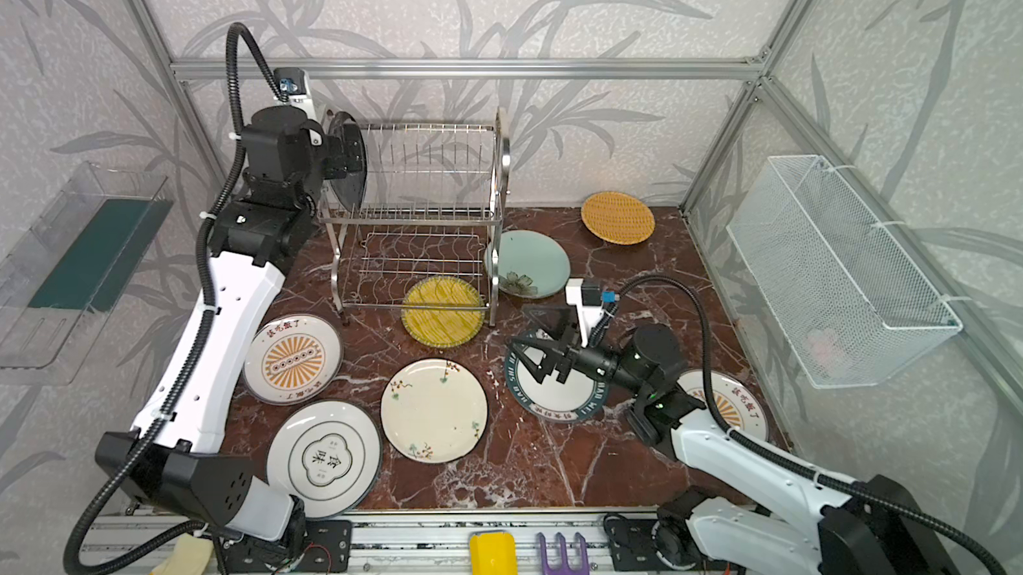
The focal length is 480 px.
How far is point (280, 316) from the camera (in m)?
1.016
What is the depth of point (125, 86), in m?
0.868
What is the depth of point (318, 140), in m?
0.610
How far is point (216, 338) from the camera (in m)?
0.441
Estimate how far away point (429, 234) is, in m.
1.120
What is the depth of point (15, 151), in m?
0.640
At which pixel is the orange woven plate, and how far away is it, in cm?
(611, 216), 123.1 cm
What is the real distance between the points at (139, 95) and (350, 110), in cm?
40.6
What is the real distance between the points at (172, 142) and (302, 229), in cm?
70.3
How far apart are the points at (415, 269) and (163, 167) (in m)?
0.578
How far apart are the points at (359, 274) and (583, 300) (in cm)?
58.6
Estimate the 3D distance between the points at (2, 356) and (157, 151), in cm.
48.2
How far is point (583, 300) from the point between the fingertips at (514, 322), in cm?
12.0
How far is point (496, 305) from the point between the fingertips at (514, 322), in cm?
22.4
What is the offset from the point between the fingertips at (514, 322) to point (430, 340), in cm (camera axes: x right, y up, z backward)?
-13.6, -7.3, -24.4
